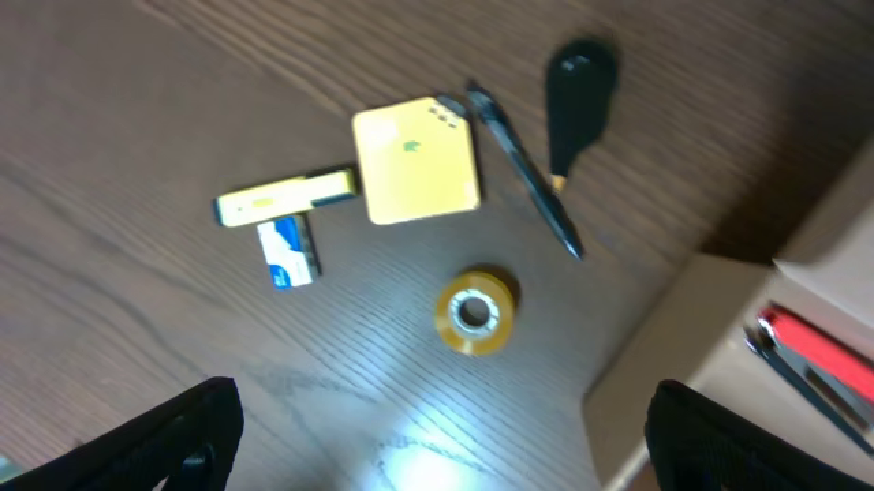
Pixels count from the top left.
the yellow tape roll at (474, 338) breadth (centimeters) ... 5.2
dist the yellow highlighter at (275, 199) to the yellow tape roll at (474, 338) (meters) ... 0.179
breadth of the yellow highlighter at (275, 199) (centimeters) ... 2.5
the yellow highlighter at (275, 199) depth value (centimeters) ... 33.2
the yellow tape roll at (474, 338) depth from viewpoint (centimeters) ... 30.8
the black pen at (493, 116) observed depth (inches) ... 11.8
